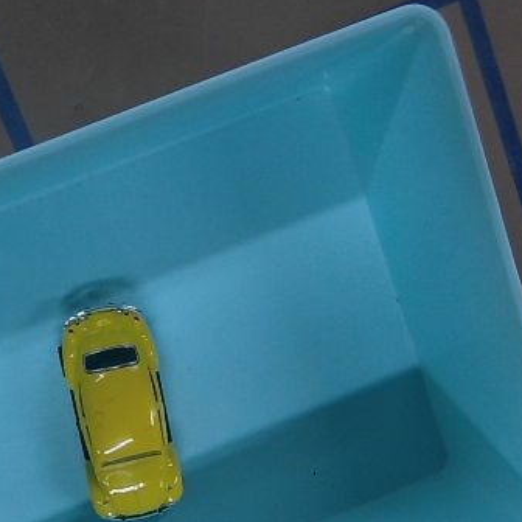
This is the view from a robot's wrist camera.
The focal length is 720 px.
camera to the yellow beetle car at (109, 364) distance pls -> 336mm
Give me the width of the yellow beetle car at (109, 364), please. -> 42mm
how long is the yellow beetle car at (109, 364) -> 108mm
